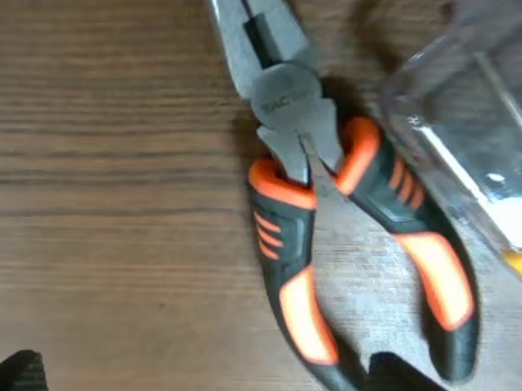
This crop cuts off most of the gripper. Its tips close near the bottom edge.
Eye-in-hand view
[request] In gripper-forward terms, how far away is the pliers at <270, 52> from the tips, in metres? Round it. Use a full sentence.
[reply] The gripper's remaining advance to be level with the pliers at <270, 52> is 0.04 m.
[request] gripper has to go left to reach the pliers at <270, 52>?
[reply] no
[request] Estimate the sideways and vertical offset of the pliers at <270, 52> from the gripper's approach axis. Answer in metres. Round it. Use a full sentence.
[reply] In the tool frame, pointing the fingers straight at the pliers at <270, 52> calls for a shift of 0.01 m to the right and 0.06 m up.
